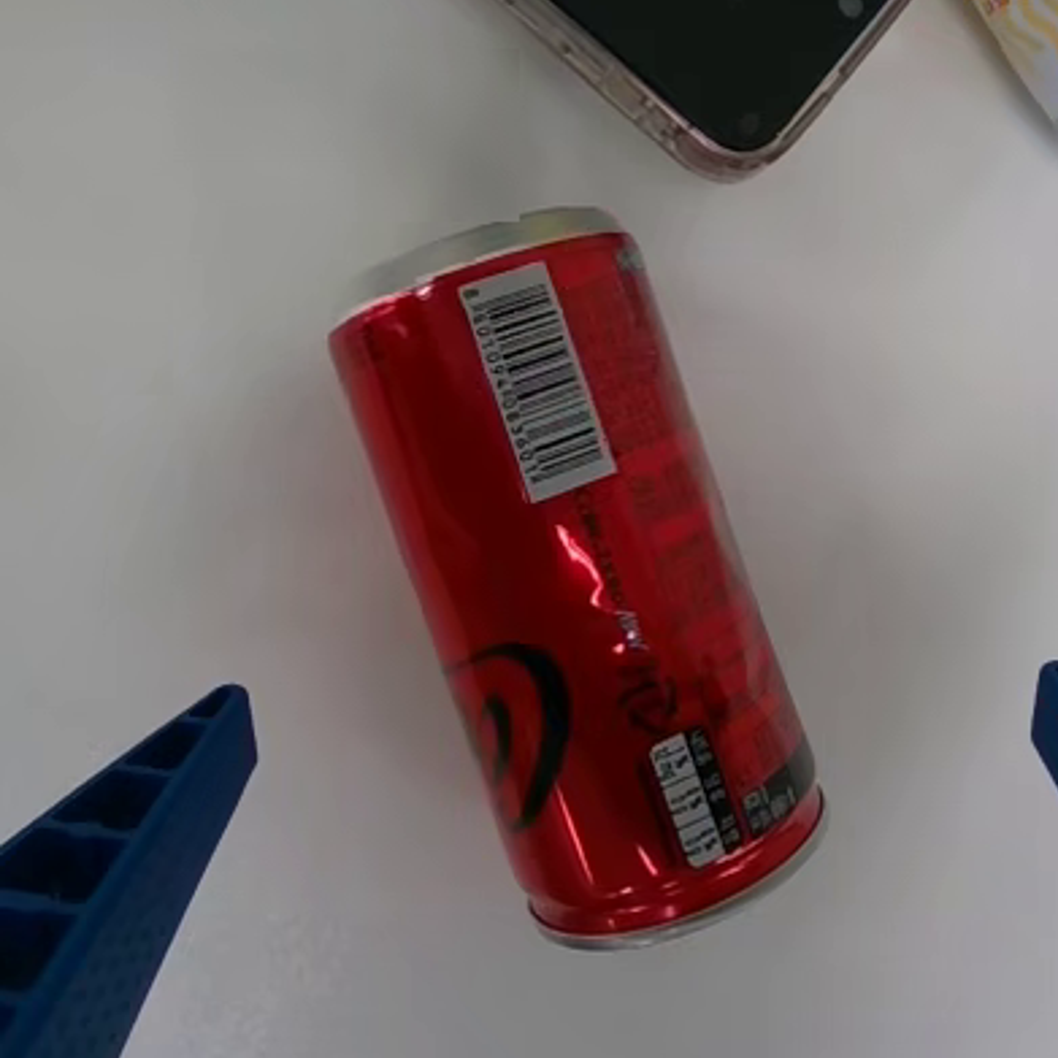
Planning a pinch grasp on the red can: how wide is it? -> Something like 48 millimeters.
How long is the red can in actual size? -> About 98 millimeters, I think.
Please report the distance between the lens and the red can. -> The depth is 150 millimeters.
